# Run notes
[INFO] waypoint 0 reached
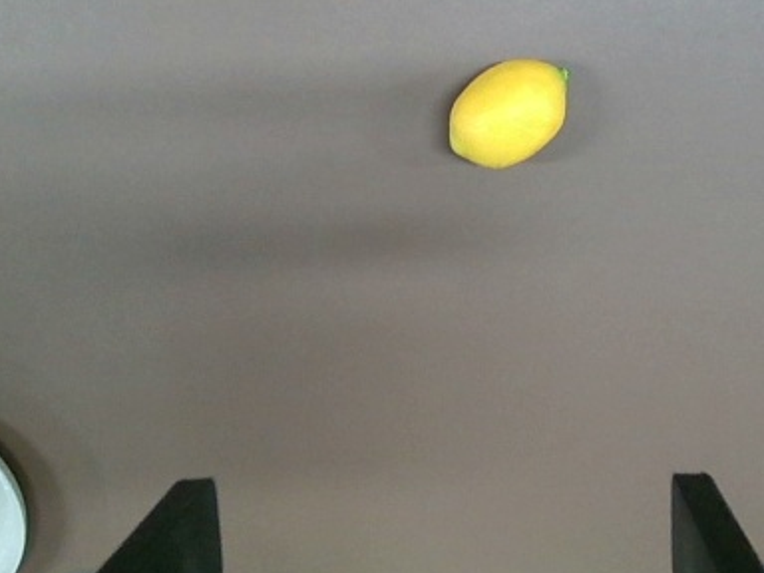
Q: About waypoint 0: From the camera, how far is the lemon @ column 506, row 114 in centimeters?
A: 49.6
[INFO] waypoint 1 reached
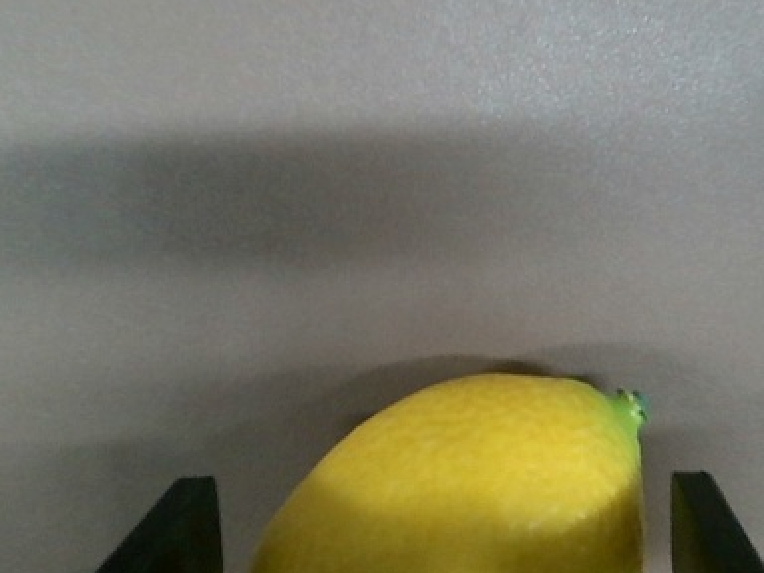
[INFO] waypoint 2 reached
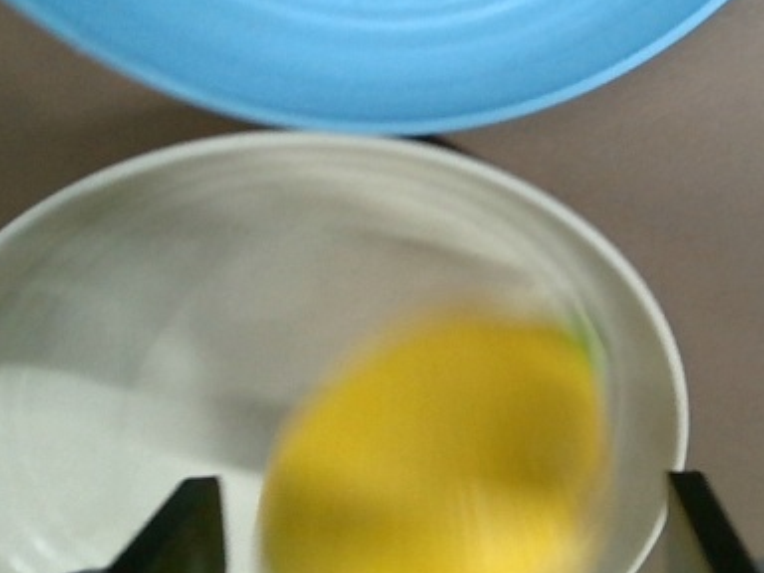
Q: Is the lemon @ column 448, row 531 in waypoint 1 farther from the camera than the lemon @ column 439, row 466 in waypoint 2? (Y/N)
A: N.
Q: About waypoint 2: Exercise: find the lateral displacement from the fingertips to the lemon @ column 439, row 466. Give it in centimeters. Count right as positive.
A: -0.4
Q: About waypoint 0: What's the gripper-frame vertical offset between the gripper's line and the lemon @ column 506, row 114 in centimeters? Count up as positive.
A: 7.9
